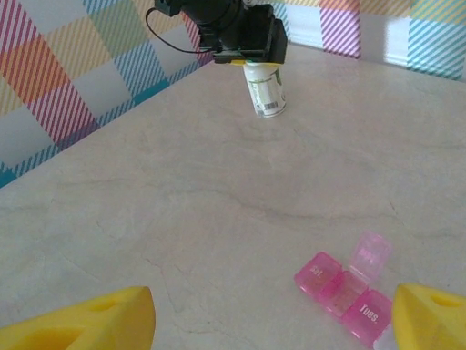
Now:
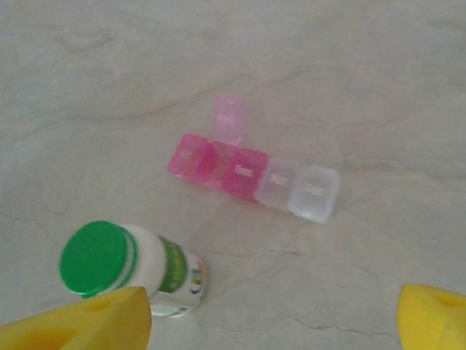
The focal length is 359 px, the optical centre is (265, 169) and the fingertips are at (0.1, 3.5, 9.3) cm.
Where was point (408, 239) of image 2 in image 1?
out of view
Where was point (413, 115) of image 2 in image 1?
out of view
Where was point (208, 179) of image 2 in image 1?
[328, 303]
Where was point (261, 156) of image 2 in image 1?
[388, 303]
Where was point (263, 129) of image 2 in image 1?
[395, 276]
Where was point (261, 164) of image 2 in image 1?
[386, 312]
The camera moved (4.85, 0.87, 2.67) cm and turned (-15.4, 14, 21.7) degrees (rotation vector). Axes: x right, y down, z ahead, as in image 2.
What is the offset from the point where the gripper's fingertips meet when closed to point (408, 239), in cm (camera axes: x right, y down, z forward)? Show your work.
Match in image 1: out of view, so can't triangulate
Depth by eye ≈ 25.5 cm
Right of the camera = (x - centre x) · depth / focal length = (408 - 265) · 25.5 / 359 = 10.2 cm
Down from the camera = (y - centre y) · depth / focal length = (239 - 169) · 25.5 / 359 = 5.0 cm
From the fingertips = (right, down, depth) - fingertips = (10.2, 5.0, 25.5) - (0.1, 3.5, 9.3) = (10.1, 1.5, 16.2) cm
Would closing now pinch that exact spot? no
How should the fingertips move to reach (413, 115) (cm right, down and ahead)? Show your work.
Match in image 1: out of view, so can't triangulate
Depth by eye ≈ 29.5 cm
Right of the camera ≈ 12.3 cm
Down from the camera ≈ -4.5 cm
From the fingertips = (right, down, depth) - fingertips = (12.3, -4.5, 29.5) - (0.1, 3.5, 9.3) = (12.2, -8.0, 20.2) cm
Would closing now pinch that exact spot? no
